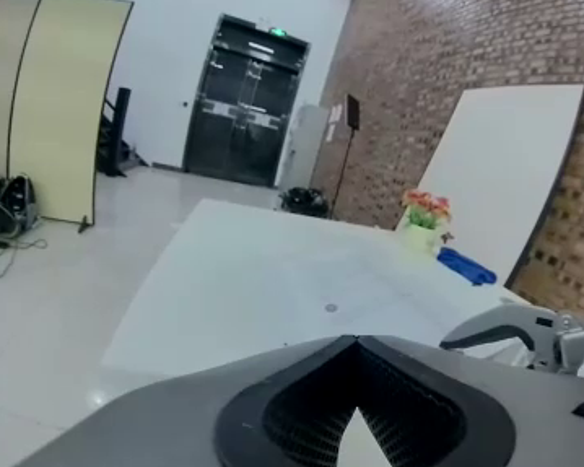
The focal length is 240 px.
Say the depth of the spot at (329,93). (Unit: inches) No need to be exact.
roughly 172 in
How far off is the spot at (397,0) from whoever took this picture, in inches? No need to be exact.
roughly 93 in
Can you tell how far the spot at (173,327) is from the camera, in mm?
roughly 256 mm
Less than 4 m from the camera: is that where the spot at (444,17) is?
yes
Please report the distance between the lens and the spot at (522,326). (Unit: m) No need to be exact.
roughly 0.14 m
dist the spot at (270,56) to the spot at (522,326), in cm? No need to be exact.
roughly 576 cm
